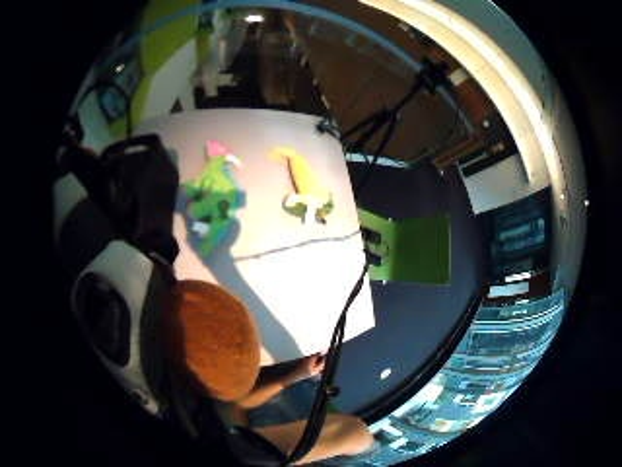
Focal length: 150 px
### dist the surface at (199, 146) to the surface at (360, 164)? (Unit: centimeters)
About 158.7 centimeters.

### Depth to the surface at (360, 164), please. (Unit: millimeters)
Approximately 1575 millimeters.

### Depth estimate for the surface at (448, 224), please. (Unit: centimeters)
61.9 centimeters or so.

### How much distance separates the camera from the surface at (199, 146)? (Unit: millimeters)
About 321 millimeters.

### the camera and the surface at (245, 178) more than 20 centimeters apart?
Yes

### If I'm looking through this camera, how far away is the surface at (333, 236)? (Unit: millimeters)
439 millimeters.

